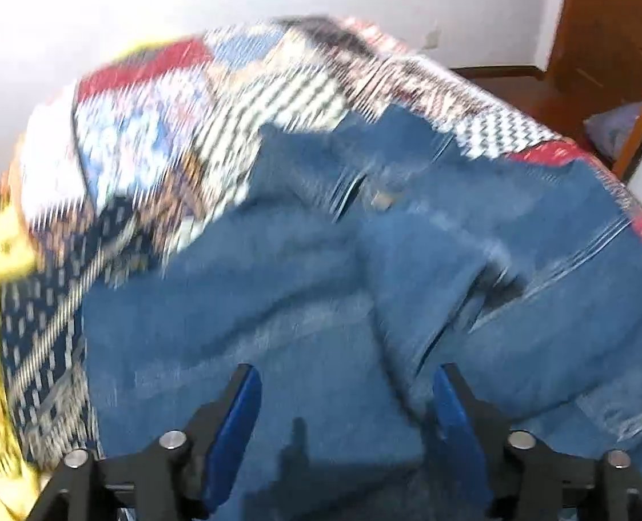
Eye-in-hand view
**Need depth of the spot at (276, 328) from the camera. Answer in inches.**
Maybe 8.4 in.

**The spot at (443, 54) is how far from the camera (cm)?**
The camera is 147.6 cm from the spot at (443, 54).

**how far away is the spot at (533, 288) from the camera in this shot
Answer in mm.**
Estimated at 223 mm.

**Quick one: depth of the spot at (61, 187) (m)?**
The depth is 0.358 m.

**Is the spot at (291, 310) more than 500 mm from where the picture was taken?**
Nope.

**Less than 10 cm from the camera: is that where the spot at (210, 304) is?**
Nope.

